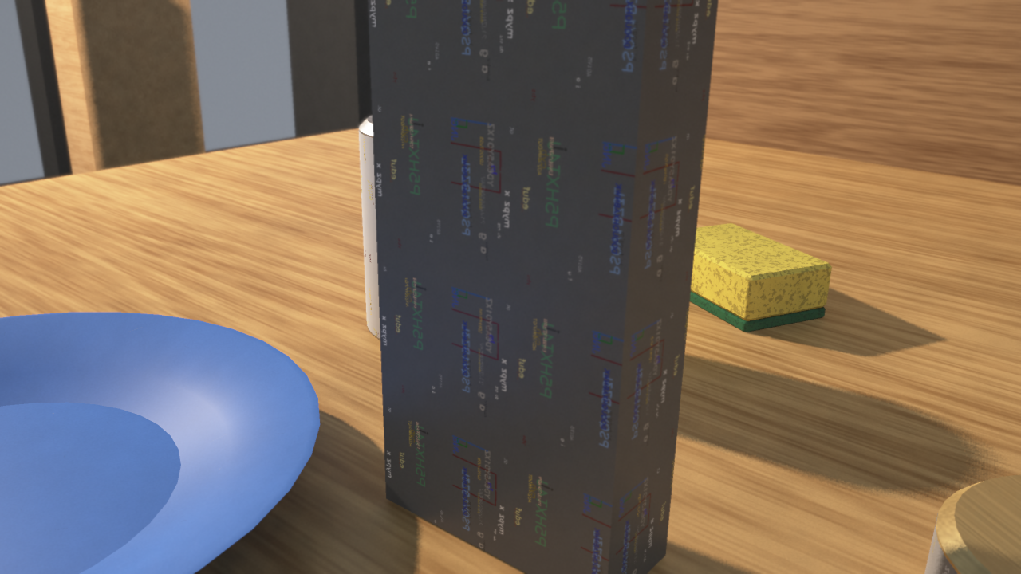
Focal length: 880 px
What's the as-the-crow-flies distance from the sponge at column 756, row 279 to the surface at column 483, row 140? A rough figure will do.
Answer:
0.25 m
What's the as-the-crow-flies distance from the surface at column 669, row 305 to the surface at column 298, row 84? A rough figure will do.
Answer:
3.26 m
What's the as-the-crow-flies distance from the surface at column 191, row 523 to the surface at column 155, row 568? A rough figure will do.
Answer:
0.03 m
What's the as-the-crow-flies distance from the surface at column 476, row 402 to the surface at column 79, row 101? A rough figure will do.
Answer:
2.79 m
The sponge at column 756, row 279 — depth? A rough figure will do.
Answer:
0.46 m
